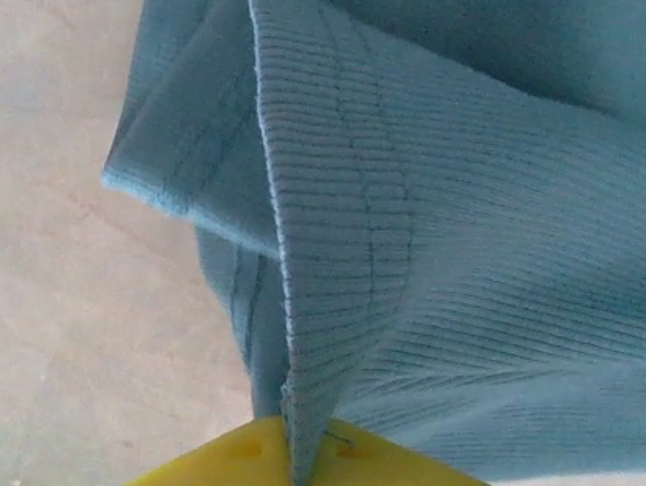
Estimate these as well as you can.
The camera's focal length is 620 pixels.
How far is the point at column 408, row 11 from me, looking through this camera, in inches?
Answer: 5
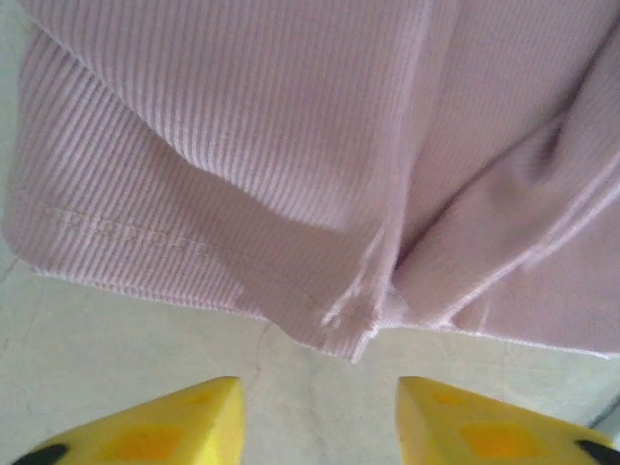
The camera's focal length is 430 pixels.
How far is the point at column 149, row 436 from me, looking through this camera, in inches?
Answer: 3
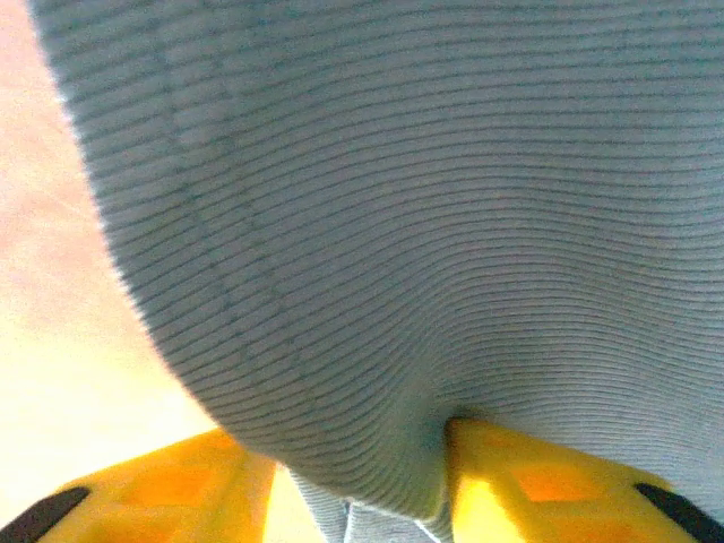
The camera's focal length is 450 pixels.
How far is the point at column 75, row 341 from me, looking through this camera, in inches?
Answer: 4
